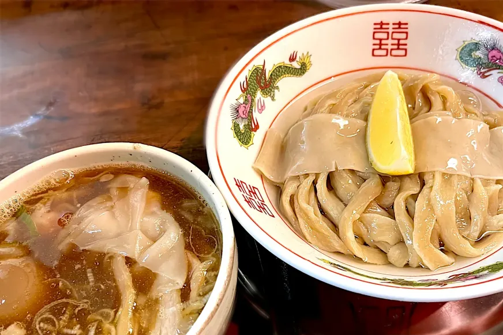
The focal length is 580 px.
Okay, pixel 116,79 versus the lemon wedge: which one's closer to the camera?
=> the lemon wedge
How far does pixel 362,211 lie from the point of view of this shot?
=> 0.334m
Please tell me the depth of pixel 247,273 as seen from the camera.
=> 0.324m
From this vantage point, how far off is pixel 471,221?
=> 0.332m
how far apart pixel 471,221 and the lemon wedge @ 390,130
=> 0.070m
If you measured straight from pixel 247,273 to pixel 362,211 with a ruler, what would you get?
=> 0.074m
